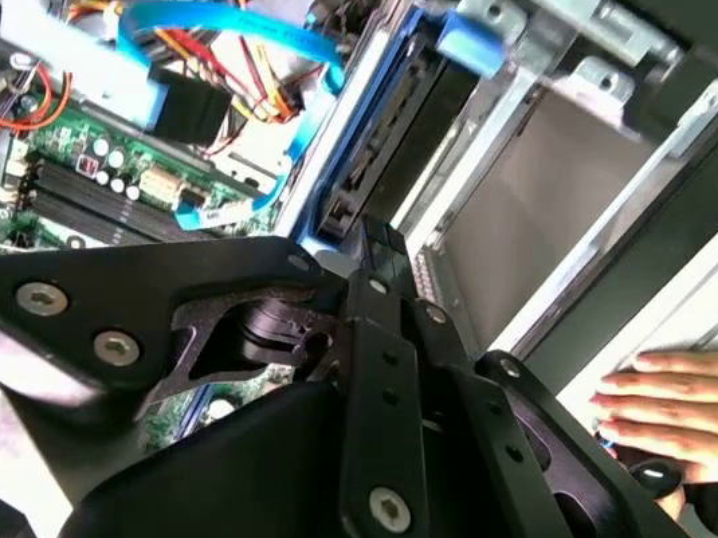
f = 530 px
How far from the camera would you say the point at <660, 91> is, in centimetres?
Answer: The camera is 13.4 cm from the point at <660, 91>.
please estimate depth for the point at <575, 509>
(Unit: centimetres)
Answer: I'd estimate 10.3 cm.
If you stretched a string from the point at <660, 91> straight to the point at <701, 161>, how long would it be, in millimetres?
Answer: 21 mm
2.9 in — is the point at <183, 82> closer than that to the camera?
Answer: No.
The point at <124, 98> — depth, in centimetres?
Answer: Its depth is about 10.0 cm.
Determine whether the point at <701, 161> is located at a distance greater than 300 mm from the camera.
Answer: No.
